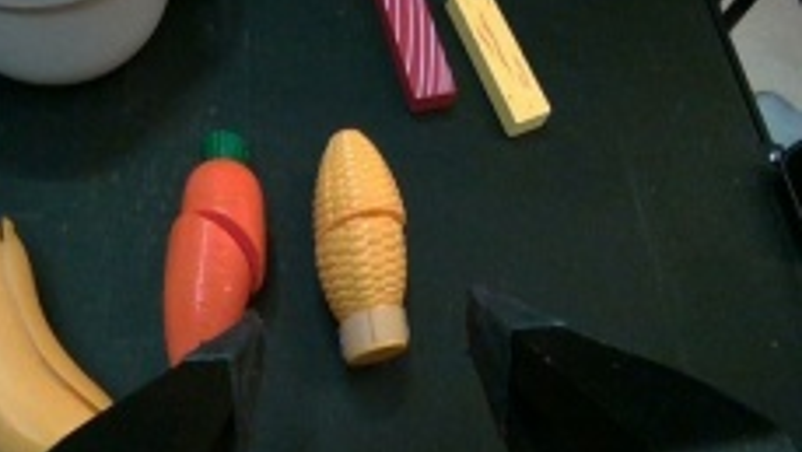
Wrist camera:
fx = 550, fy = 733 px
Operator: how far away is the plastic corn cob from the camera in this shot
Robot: The distance between the lens and the plastic corn cob is 214 mm.
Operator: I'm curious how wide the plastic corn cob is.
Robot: The plastic corn cob is roughly 35 mm across.
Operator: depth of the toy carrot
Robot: From the look of it, the toy carrot is 201 mm from the camera.
